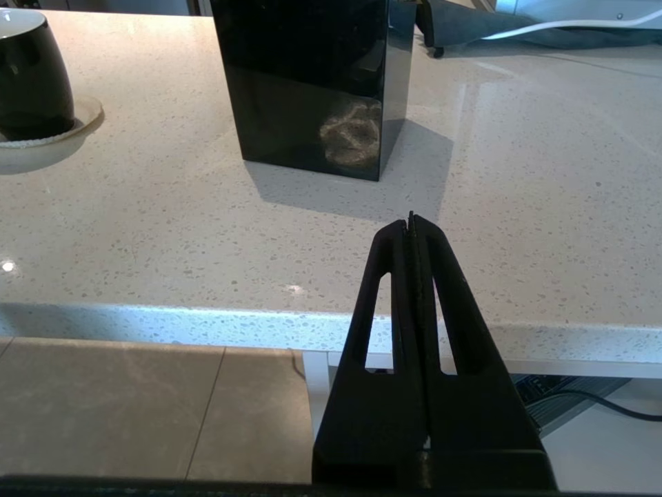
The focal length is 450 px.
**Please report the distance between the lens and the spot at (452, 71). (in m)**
The distance from the camera to the spot at (452, 71) comes out to 0.53 m.

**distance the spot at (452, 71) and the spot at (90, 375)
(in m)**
The distance from the spot at (452, 71) to the spot at (90, 375) is 1.23 m.

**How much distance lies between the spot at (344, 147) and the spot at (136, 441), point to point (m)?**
The direct distance between the spot at (344, 147) and the spot at (136, 441) works out to 1.08 m.

